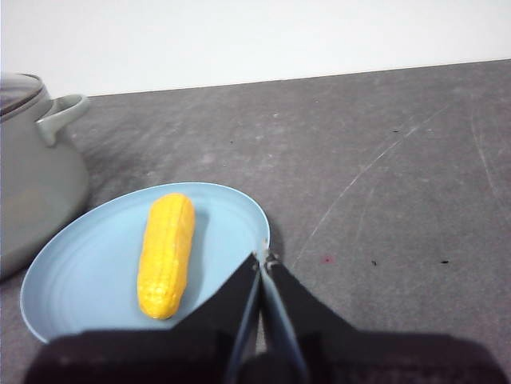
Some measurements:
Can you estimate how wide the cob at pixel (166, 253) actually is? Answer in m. 0.04 metres
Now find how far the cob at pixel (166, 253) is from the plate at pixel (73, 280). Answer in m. 0.10 metres
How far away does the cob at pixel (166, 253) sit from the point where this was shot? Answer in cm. 27 centimetres
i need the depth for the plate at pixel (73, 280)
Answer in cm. 30 centimetres
